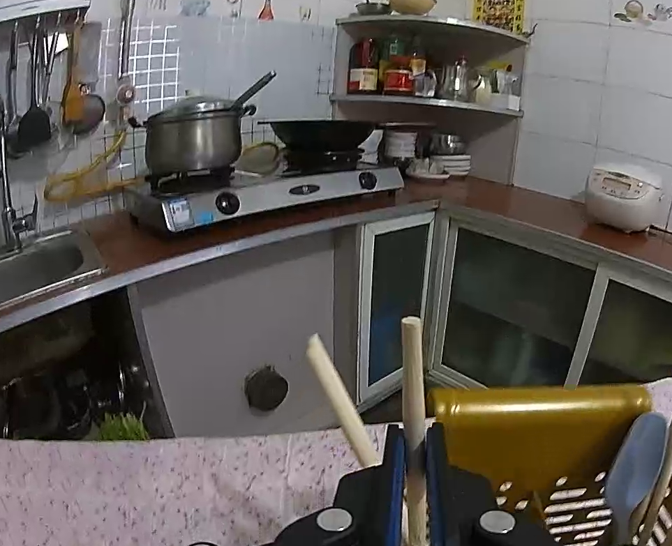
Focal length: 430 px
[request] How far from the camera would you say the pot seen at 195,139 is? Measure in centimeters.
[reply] 93.3 cm
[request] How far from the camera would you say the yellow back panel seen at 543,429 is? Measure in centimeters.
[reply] 15.4 cm
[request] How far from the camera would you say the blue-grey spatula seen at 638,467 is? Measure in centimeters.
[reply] 14.7 cm
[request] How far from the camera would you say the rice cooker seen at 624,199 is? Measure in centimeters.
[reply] 101.8 cm
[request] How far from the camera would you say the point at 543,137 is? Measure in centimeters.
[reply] 151.2 cm
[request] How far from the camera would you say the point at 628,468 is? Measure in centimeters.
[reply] 14.7 cm
